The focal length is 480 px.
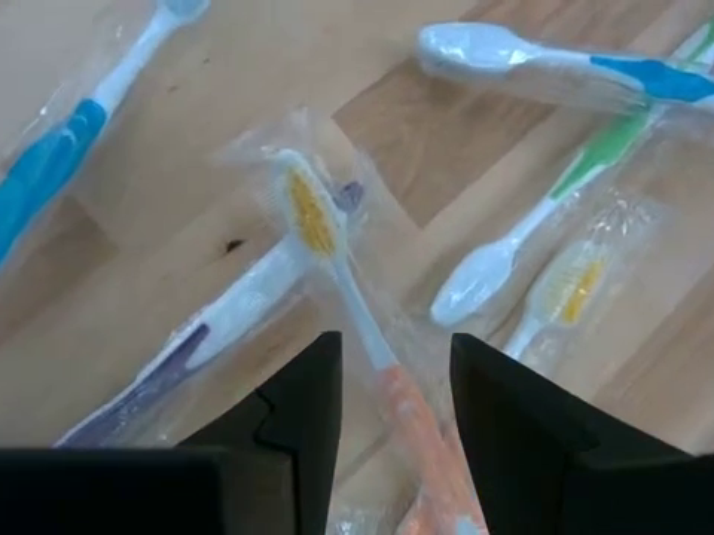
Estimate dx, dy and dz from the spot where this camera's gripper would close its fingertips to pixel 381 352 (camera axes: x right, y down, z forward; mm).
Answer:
(-2, 8, 42)

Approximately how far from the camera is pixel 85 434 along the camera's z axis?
0.13m

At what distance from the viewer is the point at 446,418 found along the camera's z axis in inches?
6.13

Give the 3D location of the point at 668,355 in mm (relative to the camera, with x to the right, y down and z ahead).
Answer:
(117, 33, 181)

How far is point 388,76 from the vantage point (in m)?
0.16

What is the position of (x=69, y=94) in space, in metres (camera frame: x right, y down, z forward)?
(-0.079, -0.047, 0.130)

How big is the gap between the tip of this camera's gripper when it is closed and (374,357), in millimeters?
43

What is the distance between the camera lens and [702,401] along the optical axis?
183mm

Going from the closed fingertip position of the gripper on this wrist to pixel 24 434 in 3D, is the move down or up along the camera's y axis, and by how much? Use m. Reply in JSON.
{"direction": "down", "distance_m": 0.025}

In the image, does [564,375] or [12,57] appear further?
[564,375]

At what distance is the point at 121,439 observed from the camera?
12.9cm

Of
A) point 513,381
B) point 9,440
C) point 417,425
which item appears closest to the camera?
point 513,381

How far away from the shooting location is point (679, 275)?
184mm

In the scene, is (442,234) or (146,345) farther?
(442,234)

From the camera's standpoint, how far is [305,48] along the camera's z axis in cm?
15.1

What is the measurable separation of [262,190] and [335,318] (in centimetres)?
4.5

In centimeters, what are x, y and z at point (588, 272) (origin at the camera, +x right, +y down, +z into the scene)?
(8.3, 0.2, 17.3)

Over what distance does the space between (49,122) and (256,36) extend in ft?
0.21

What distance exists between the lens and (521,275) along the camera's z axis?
166 millimetres

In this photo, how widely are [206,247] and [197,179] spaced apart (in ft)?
0.07

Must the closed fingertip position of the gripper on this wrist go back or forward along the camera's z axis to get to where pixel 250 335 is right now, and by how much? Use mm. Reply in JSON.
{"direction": "forward", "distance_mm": 32}

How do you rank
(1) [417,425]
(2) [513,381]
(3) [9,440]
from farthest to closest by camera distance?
(1) [417,425], (3) [9,440], (2) [513,381]

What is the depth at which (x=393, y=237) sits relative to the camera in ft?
0.51

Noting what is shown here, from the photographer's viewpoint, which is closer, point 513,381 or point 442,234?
point 513,381

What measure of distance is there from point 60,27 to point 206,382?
107 millimetres

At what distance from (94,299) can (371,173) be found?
89 millimetres

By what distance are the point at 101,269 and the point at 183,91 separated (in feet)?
0.18
